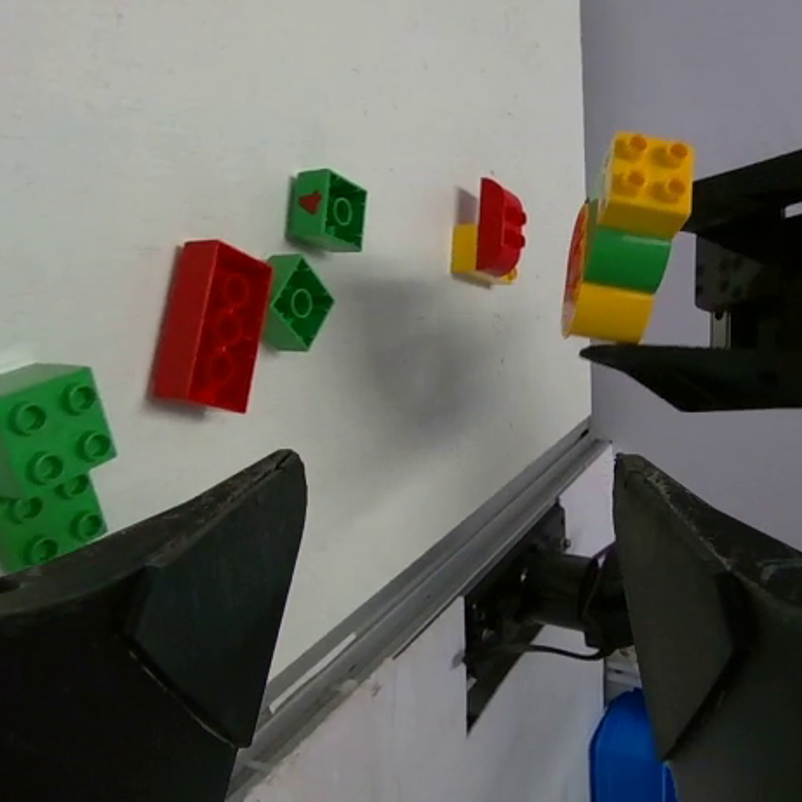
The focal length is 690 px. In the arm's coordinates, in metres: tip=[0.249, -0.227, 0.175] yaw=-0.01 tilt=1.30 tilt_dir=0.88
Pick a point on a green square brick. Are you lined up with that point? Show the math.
Green square brick: at (28, 427)
Where the gripper would land, going straight down: (62, 438)
Gap right in the image ≈ -0.010 m
Gap up in the image ≈ 0.004 m
Image right, in the arm's axes = (cos(yaw), sin(yaw)) = (cos(-0.01), sin(-0.01)) = (1.000, -0.010)
Image up, in the arm's axes = (-sin(yaw), cos(yaw)) = (0.010, 1.000)
Move = gap right · image right + gap up · image up = -0.010 · (1.000, -0.010) + 0.004 · (0.010, 1.000) = (-0.010, 0.004) m
Target = tip + move = (0.249, -0.227) + (-0.010, 0.004) = (0.239, -0.223) m
Length of the move = √((-0.010)² + 0.004²) = 0.011 m
Lined up (within 0.02 m)? 0.011 < 0.02, so yes
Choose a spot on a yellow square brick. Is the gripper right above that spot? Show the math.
Yellow square brick: at (651, 171)
Where the gripper would land, going straight down: (62, 438)
Gap right in the image ≈ 0.131 m
Gap up in the image ≈ 0.095 m
Image right, in the arm's axes = (cos(yaw), sin(yaw)) = (cos(-0.01), sin(-0.01)) = (1.000, -0.010)
Image up, in the arm's axes = (-sin(yaw), cos(yaw)) = (0.010, 1.000)
Move = gap right · image right + gap up · image up = 0.131 · (1.000, -0.010) + 0.095 · (0.010, 1.000) = (0.132, 0.094) m
Target = tip + move = (0.249, -0.227) + (0.132, 0.094) = (0.381, -0.133) m
Length of the move = √(0.132² + 0.094²) = 0.162 m
Lined up (within 0.02 m)? 0.162 ≥ 0.02, so no
